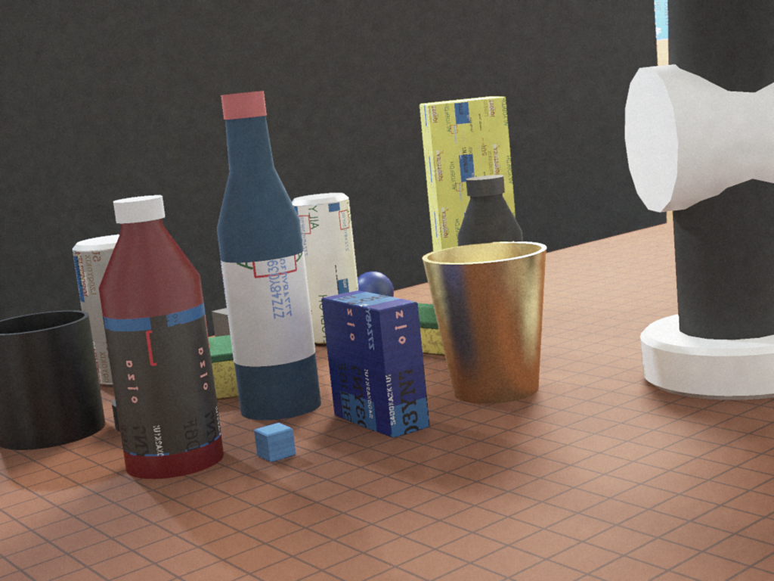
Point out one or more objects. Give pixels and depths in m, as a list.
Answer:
- box [376, 361]: 0.726 m
- bottle [264, 274]: 0.777 m

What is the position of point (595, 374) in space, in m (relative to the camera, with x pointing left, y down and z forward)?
(-0.155, 0.062, 0.829)

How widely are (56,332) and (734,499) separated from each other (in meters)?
0.466

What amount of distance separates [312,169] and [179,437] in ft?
2.952

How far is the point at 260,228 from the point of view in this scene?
0.772m

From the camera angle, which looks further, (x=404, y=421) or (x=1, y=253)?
(x=1, y=253)

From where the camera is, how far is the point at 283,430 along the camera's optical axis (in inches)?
27.82

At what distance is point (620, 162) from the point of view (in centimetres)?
196.0

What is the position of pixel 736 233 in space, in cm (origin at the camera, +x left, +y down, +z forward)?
(-23.1, -3.8, 73.5)

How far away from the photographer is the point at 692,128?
70.6cm

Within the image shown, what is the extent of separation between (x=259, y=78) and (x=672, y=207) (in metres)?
0.857

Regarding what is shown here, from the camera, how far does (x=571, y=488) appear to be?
1.999ft

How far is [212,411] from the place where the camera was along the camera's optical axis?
71.1 centimetres

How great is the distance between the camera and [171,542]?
592 mm

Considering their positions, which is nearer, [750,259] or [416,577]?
[416,577]

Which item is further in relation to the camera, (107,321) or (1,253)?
(1,253)

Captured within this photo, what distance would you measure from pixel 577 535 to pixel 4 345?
432mm

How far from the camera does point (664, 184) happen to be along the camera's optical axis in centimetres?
73.7
